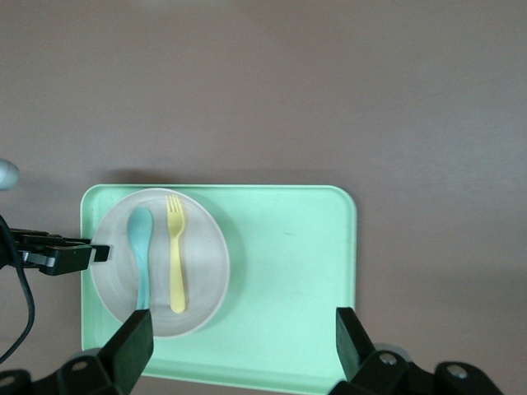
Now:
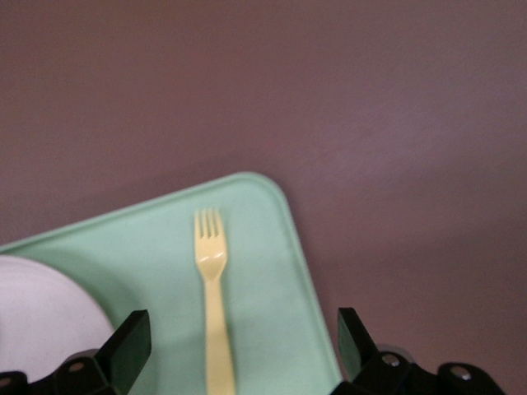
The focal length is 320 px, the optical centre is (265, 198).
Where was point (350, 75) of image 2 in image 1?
[429, 140]
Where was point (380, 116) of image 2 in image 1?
[441, 175]
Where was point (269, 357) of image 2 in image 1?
[311, 304]
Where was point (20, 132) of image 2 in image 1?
[201, 115]
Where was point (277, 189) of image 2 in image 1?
[351, 202]
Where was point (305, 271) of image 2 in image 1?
[352, 260]
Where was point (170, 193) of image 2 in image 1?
[282, 183]
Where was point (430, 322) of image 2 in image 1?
[424, 322]
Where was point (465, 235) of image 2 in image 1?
[472, 276]
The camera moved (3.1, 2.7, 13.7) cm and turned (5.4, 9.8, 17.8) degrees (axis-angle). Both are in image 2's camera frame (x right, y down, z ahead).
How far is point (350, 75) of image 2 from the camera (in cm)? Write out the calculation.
Match in image 1: (429, 140)
Lens distortion: small
Corrected for the turn = (429, 140) rotated by (-5.4, -9.8, -17.8) degrees = (345, 138)
Disparity in y = 138 - 75 = 63 px
Pixels from centre = 138 - 198 = -60 px
Depth = (focal length * move down - pixels from centre * move ahead) / disparity = (320 * 2.7 - (-60) * 13.7) / 63 = (864 - (-822)) / 63 = 1686 / 63 = 26.8 cm
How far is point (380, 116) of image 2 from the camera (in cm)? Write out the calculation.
Match in image 1: (441, 175)
Lens distortion: small
Corrected for the turn = (441, 175) rotated by (-5.4, -9.8, -17.8) degrees = (365, 165)
Disparity in y = 165 - 116 = 49 px
Pixels from centre = 165 - 198 = -33 px
Depth = (focal length * move down - pixels from centre * move ahead) / disparity = (320 * 2.7 - (-33) * 13.7) / 49 = (864 - (-452.1)) / 49 = 1316.1 / 49 = 26.9 cm
